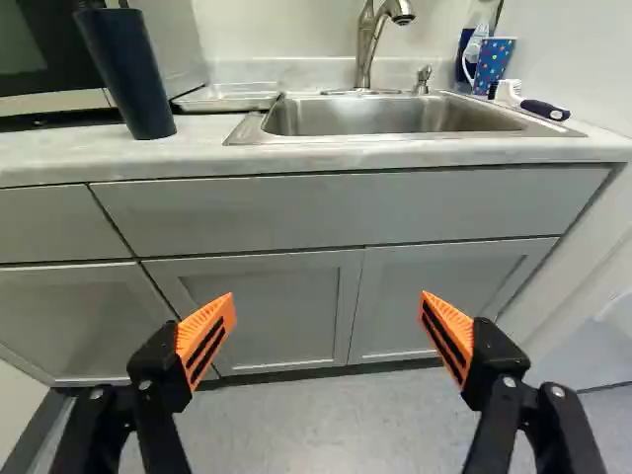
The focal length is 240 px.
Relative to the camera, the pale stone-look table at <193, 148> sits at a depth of 36.7 cm.
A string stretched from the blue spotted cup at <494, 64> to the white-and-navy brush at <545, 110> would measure 28.0 cm.
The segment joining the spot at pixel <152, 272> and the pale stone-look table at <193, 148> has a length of 29.1 cm.
